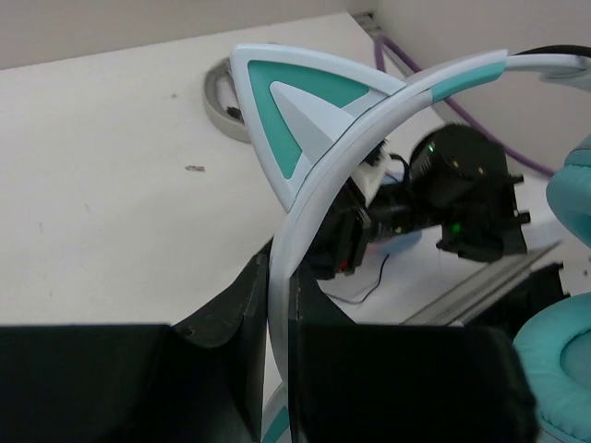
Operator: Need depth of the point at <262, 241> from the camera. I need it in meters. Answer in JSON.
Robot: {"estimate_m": 0.576}
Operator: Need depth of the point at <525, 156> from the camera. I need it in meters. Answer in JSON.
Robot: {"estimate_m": 0.773}
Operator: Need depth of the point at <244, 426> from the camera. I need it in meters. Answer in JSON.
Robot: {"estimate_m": 0.074}
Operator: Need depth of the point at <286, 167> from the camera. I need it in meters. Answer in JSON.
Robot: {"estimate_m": 0.111}
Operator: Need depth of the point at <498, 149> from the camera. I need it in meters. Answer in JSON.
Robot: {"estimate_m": 0.309}
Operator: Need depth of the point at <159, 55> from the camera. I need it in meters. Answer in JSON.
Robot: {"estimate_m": 0.707}
